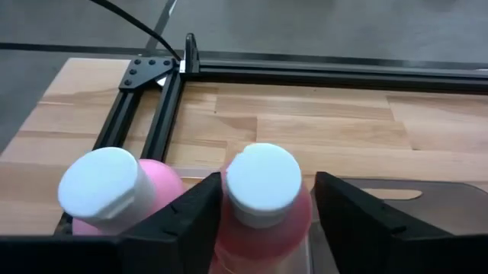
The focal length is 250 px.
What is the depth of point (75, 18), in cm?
194.4
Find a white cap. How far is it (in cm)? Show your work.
Position in the image: (263, 180)
Endpoints: (240, 220), (281, 148)
Span in pixels = sqrt((281 - 240)^2 + (220 - 148)^2) = 83 px
Real span: about 3.1 cm
Distance from the camera = focal length * real span / span in pixels = 250 * 3.1 / 83 = 9.3 cm
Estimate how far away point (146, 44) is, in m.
1.774
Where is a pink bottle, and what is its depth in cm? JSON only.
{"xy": [267, 205], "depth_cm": 8.1}
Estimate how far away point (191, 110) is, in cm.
32.1
